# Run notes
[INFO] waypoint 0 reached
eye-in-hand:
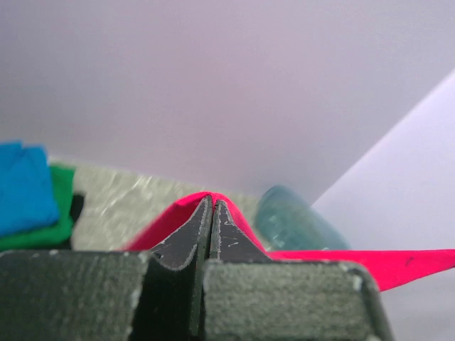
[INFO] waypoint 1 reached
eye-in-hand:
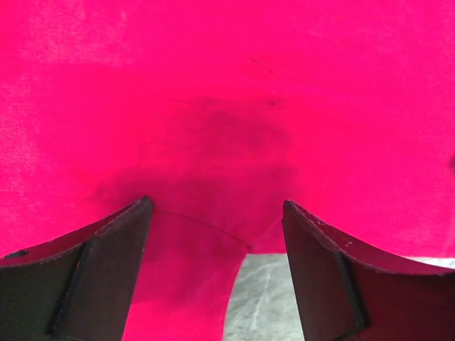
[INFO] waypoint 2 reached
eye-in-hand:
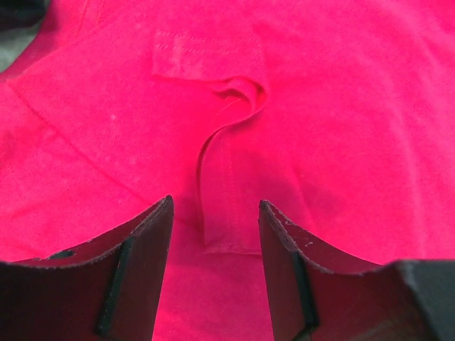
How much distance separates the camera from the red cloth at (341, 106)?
18.2 cm
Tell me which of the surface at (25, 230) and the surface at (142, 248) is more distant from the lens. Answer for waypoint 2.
The surface at (25, 230)
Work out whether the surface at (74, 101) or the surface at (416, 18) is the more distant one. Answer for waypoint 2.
The surface at (416, 18)
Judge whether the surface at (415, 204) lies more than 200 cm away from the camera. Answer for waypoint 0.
No
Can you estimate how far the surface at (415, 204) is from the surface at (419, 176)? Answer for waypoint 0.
8.5 cm
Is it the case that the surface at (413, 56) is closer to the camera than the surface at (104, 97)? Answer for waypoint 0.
No
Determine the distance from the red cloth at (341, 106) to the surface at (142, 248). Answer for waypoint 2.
15.2 cm
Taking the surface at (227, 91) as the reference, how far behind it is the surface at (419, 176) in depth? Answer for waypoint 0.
12.8 cm
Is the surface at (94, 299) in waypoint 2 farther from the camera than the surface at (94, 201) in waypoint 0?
No
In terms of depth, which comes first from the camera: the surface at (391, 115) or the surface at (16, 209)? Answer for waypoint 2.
The surface at (16, 209)
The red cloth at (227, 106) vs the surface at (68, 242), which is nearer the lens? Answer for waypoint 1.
The surface at (68, 242)
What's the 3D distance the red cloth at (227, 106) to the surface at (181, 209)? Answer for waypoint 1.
6.3 cm
